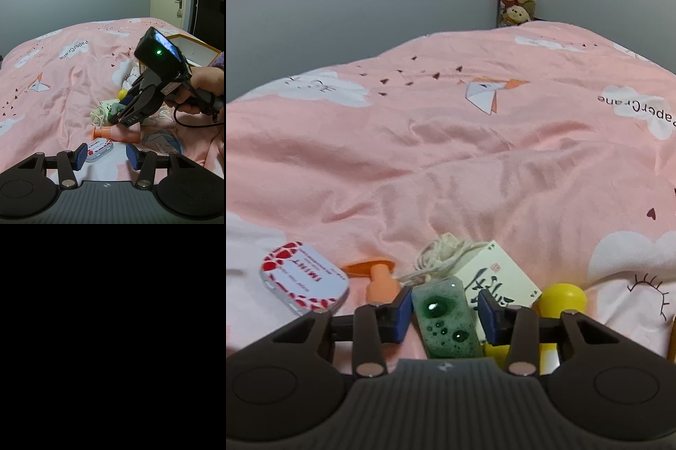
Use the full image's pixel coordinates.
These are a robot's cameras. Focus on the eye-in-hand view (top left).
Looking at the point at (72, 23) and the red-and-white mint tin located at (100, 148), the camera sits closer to the red-and-white mint tin located at (100, 148).
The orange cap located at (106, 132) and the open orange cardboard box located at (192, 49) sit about 0.535 metres from each other.
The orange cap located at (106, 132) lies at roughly 0.255 metres from the camera.
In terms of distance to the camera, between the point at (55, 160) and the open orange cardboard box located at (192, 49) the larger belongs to the open orange cardboard box located at (192, 49).
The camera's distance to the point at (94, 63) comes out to 0.424 metres.
